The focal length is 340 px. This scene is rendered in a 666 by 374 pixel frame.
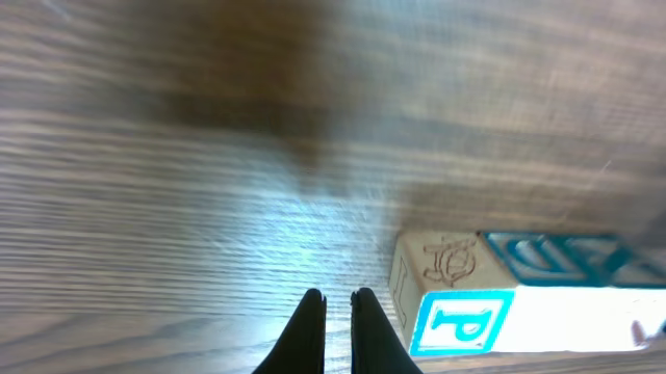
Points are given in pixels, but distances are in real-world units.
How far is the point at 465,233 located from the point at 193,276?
105mm

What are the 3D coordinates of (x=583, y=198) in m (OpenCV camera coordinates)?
(0.093, 0.004, 0.125)

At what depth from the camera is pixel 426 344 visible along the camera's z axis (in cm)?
11.0

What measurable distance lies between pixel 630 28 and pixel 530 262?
0.076 metres

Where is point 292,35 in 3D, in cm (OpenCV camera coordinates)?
(-1.1, -4.1, 9.1)

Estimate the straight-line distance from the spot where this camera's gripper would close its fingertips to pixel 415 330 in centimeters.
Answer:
3.2

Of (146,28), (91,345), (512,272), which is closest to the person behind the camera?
(146,28)

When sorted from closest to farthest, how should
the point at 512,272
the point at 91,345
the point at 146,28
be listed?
the point at 146,28 < the point at 512,272 < the point at 91,345

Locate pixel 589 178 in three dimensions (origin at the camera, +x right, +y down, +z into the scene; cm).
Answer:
(9.2, -0.4, 12.1)

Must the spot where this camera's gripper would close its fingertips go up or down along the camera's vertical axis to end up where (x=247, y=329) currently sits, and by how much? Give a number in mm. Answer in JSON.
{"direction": "down", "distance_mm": 27}

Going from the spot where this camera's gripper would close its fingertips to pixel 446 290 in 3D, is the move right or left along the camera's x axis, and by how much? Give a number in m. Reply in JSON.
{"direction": "right", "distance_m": 0.035}

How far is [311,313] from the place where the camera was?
0.077 metres

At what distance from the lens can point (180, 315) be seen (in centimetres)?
13.7

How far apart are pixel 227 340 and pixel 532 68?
0.154m

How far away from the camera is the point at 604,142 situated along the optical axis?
11.5 centimetres

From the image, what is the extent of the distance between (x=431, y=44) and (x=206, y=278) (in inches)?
4.42

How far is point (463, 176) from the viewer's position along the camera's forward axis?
116mm

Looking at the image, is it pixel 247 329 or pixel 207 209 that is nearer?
pixel 207 209

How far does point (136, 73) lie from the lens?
0.092 meters

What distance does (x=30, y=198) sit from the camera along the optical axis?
0.352ft

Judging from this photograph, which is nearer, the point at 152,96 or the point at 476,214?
the point at 152,96

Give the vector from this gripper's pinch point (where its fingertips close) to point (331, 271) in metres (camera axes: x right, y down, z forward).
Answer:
(0.000, -0.001, 0.037)

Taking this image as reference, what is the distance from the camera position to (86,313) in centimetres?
13.2

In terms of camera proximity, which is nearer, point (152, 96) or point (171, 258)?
point (152, 96)

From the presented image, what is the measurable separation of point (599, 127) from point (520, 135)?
0.027 metres

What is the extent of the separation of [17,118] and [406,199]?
120 mm

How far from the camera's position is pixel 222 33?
9.0 centimetres
